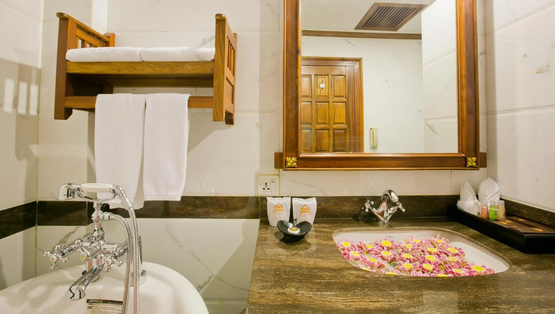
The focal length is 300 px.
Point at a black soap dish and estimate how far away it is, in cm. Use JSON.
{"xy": [293, 229], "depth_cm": 90.8}
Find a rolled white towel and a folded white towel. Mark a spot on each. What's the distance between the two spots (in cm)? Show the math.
Rolled white towel: at (104, 54), depth ~ 88.0 cm
Folded white towel: at (120, 144), depth ~ 91.7 cm
Difference in the image plane ~ 26.2 cm
Depth difference = 91.7 - 88.0 = 3.7 cm
Total distance = sqrt(difference in the image plane**2 + depth difference**2) = sqrt(26.2**2 + 3.7**2) = 26.5 cm
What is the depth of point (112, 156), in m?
0.914
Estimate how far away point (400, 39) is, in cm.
107.7
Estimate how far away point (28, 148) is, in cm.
101.1
